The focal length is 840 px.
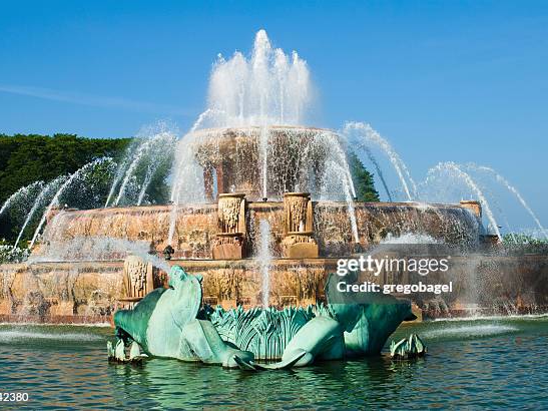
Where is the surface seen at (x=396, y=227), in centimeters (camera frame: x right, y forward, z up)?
(329, 2278, -58)

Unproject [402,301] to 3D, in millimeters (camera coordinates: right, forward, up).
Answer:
(1949, 12854, -1454)

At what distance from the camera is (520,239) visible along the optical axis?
116ft

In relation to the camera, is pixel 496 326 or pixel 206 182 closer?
pixel 496 326

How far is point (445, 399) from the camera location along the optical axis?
30.3ft

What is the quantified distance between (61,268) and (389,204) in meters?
8.90

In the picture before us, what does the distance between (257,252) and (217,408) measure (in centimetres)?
1335

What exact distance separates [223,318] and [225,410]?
3.17 metres

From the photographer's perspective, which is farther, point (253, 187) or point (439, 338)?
point (253, 187)

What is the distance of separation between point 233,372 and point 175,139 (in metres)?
27.1

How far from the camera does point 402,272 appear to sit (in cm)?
1889

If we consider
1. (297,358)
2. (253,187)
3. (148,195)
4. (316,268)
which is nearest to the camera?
(297,358)

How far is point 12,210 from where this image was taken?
49856 millimetres

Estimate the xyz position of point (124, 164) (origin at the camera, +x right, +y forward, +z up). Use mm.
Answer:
(-8717, 49298, 2370)

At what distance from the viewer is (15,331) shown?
17706 mm

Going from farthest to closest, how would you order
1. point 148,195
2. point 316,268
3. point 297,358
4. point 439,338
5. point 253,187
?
1. point 148,195
2. point 253,187
3. point 316,268
4. point 439,338
5. point 297,358

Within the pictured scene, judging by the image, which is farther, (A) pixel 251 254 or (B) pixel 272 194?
(B) pixel 272 194

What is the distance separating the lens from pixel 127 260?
18.0 meters

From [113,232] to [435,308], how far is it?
30.5 feet

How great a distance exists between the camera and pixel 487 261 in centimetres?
1967

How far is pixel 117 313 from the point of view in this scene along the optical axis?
12.2m

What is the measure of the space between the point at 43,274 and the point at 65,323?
52.5 inches

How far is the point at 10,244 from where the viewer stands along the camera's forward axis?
4761 centimetres
